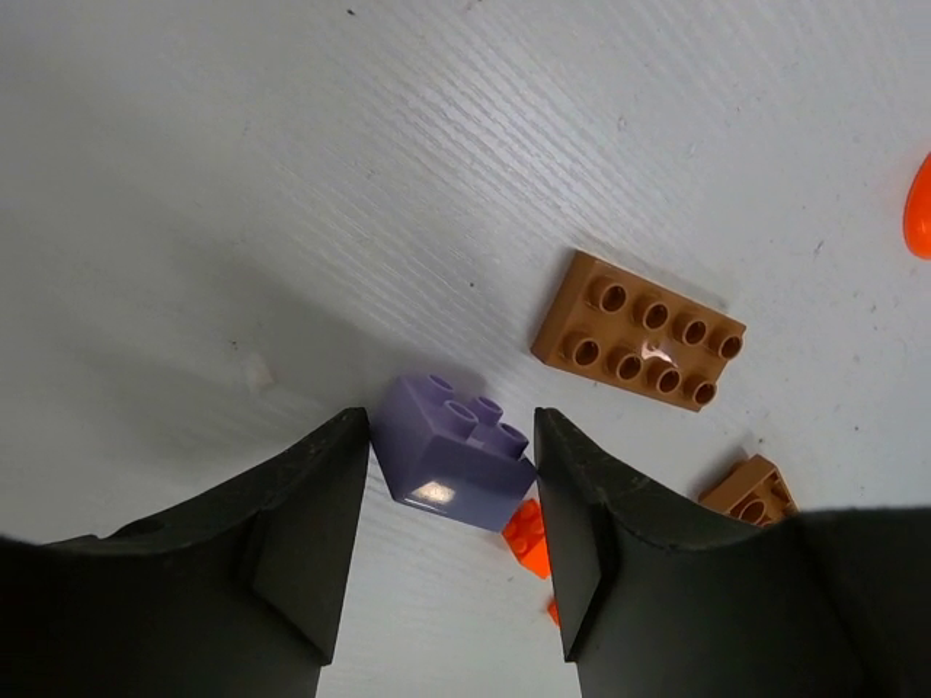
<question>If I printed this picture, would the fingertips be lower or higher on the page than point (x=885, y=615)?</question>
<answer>Higher.</answer>
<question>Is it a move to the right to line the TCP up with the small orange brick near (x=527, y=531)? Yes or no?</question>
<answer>yes</answer>
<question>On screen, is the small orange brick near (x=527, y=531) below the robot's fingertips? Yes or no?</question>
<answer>Yes.</answer>
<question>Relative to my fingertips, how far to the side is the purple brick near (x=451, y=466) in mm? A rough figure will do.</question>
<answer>2 mm to the right.</answer>
